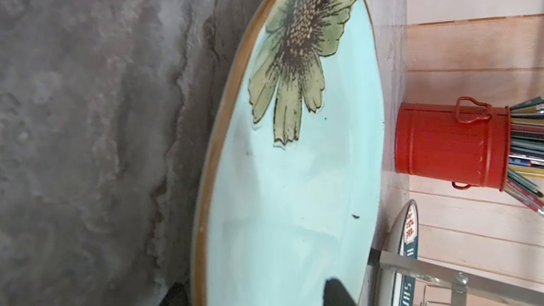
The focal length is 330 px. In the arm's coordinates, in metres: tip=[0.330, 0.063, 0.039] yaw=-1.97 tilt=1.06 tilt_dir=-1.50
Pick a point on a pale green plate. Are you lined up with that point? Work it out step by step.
Pale green plate: pixel (283, 189)
Going straight down, the gripper lands at: (176, 272)
Offset right in the picture ~ 0.059 m
Offset up in the picture ~ 0.013 m
Picture right, in the arm's axes = (cos(yaw), sin(yaw)) = (cos(-1.97), sin(-1.97)) = (-0.389, -0.921)
Picture up, in the arm's axes = (-sin(yaw), cos(yaw)) = (0.921, -0.389)
Move = offset right * picture right + offset up * picture up = 0.059 * (-0.389, -0.921) + 0.013 * (0.921, -0.389) = (-0.011, -0.059) m
New position = tip + move = (0.330, 0.063) + (-0.011, -0.059) = (0.319, 0.004) m
Length of the move = sqrt((-0.011)**2 + (-0.059)**2) = 0.060 m
Lined up (within 0.02 m)? 0.060 >= 0.02, so no
